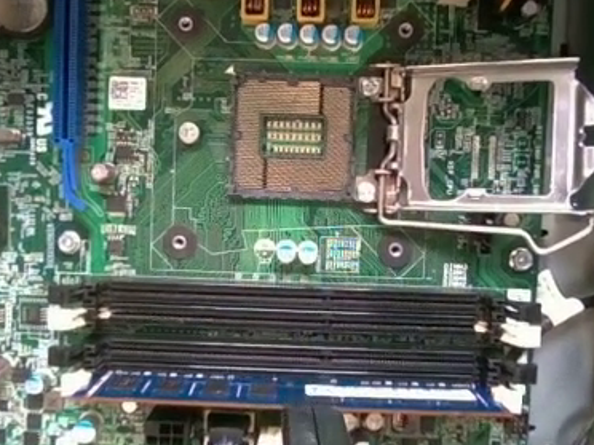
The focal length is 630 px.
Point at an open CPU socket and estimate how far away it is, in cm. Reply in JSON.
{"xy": [296, 137], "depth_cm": 21.8}
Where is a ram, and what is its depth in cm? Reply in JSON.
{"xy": [171, 386], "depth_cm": 20.7}
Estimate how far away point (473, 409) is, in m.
0.193
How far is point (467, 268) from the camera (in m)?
0.219
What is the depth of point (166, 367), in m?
0.219
